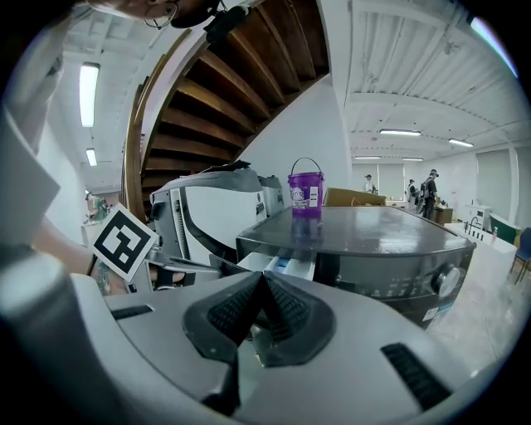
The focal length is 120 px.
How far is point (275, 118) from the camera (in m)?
1.497
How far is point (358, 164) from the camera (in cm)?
489.1
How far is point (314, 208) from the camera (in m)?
0.515
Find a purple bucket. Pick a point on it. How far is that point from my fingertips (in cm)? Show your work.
Where the fingertips would meet: at (258, 268), depth: about 10.7 cm
Purple bucket: at (304, 185), depth: about 49.6 cm
Forward = object depth - fingertip depth = 49.6 - 10.7 = 38.9 cm
Right of the fingertips: about 16.3 cm
Down from the fingertips: about -15.4 cm
Distance = sqrt(forward^2 + right^2 + down^2) = sqrt(38.9^2 + 16.3^2 + (-15.4)^2) = 44.9 cm
